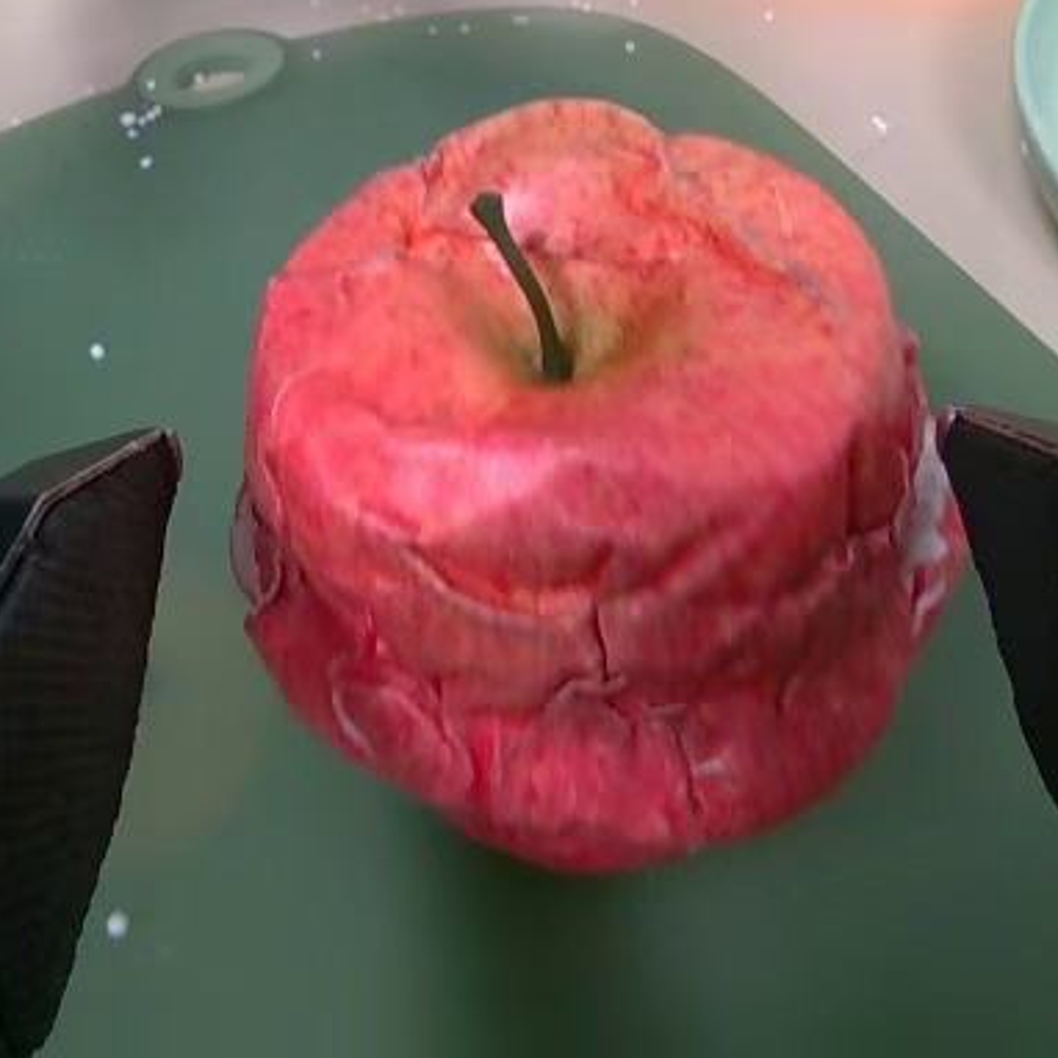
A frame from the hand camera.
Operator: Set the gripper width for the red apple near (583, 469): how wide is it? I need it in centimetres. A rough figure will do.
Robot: 7
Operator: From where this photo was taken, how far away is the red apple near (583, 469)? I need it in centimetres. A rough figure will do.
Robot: 9
